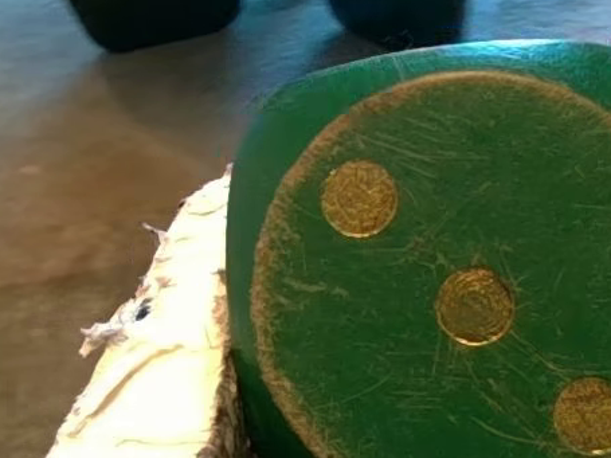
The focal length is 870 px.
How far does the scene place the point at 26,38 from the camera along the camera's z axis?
4.686ft

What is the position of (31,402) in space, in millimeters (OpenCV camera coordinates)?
(-283, 181, 913)

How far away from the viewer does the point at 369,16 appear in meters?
1.27

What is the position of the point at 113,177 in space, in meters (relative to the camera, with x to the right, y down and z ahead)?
(-0.251, -0.064, 1.154)

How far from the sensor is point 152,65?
4.359ft

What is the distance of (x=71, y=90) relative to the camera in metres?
1.31

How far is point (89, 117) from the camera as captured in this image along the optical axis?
1254 mm

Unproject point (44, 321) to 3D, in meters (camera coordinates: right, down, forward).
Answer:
(-0.291, 0.106, 0.990)

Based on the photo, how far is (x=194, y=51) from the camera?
1345 millimetres

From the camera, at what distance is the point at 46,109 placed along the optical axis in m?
1.28

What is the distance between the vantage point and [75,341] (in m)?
0.96

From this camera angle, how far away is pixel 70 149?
1.21 meters
